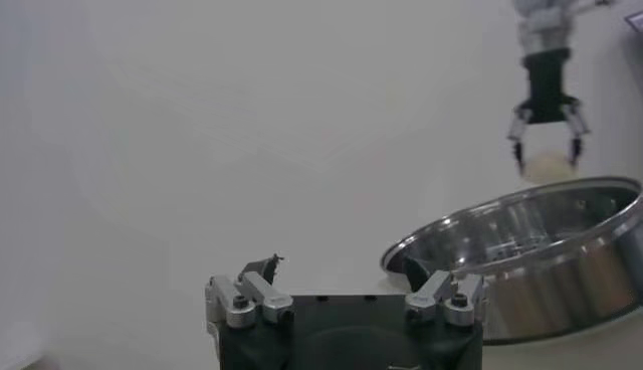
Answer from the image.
> How far away from the viewer does the spot at pixel (135,83) sit? I need it in cm.
65.0cm.
> Compare the spot at pixel (521,337) with the spot at pixel (76,110): which one is closer to the camera?
The spot at pixel (521,337).
> Which is nearer to the camera, would you say: the spot at pixel (558,283) or the spot at pixel (82,169)?
The spot at pixel (558,283).
> Guess how far the spot at pixel (167,278) is from the lens. I need it in cm.
65.8cm.
> Checking: how far is the spot at pixel (359,115) from my camera right now? I need it in cm.
73.7cm.
